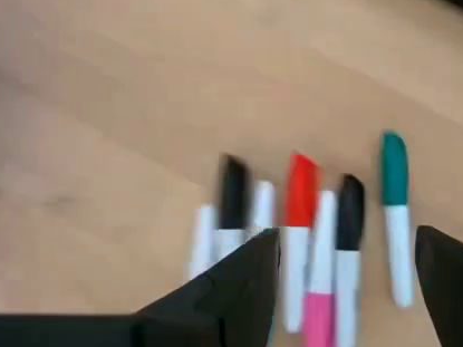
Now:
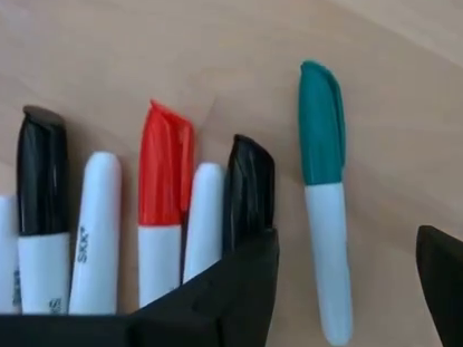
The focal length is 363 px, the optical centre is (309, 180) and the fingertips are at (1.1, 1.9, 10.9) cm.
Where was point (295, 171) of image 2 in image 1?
[377, 196]
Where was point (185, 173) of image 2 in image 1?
[314, 196]
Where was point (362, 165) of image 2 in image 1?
[420, 194]
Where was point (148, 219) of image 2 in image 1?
[292, 223]
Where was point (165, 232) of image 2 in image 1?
[300, 230]
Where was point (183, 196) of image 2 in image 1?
[312, 210]
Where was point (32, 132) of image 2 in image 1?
[232, 170]
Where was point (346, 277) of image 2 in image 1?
[409, 263]
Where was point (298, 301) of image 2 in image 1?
[377, 278]
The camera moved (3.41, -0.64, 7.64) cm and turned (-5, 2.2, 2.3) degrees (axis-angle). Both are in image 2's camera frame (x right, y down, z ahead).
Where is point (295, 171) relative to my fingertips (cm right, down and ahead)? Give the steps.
Same point in image 1: (377, 196)
Lens distortion: small
With the camera's turn undone = (377, 196) rotated by (5, -2.2, -2.3) degrees = (363, 162)
Parallax in x = 363 - 295 = 68 px
Pixels from centre = 363 - 309 = 54 px
Depth = (focal length · move right - pixels from centre · move ahead) / parallax = (363 · 3.41 - 54 · 7.64) / 68 = (1237.83 - 412.56) / 68 = 825.27 / 68 = 12.1 cm
Right of the camera = (x - centre x) · depth / focal length = (295 - 309) · 12.1 / 363 = -0.5 cm
Down from the camera = (y - centre y) · depth / focal length = (171 - 180) · 12.1 / 363 = -0.3 cm
Offset = (right, down, depth) - fingertips = (-0.5, -0.3, 12.1) - (1.1, 1.9, 10.9) = (-1.6, -2.2, 1.2) cm
Would closing now pinch that exact spot? no
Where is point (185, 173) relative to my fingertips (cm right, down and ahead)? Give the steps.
Same point in image 1: (314, 196)
Lens distortion: small
With the camera's turn undone = (314, 196) rotated by (5, -2.2, -2.3) degrees = (300, 164)
Parallax in x = 300 - 185 = 115 px
Pixels from centre = 300 - 309 = -9 px
Depth = (focal length · move right - pixels from centre · move ahead) / parallax = (363 · 3.41 - (-9) · 7.64) / 115 = (1237.83 - (-68.76)) / 115 = 1306.59 / 115 = 11.4 cm
Right of the camera = (x - centre x) · depth / focal length = (185 - 309) · 11.4 / 363 = -3.9 cm
Down from the camera = (y - centre y) · depth / focal length = (173 - 180) · 11.4 / 363 = -0.2 cm
Offset = (right, down, depth) - fingertips = (-3.9, -0.2, 11.4) - (1.1, 1.9, 10.9) = (-5.0, -2.1, 0.5) cm
Would closing now pinch that exact spot? maybe
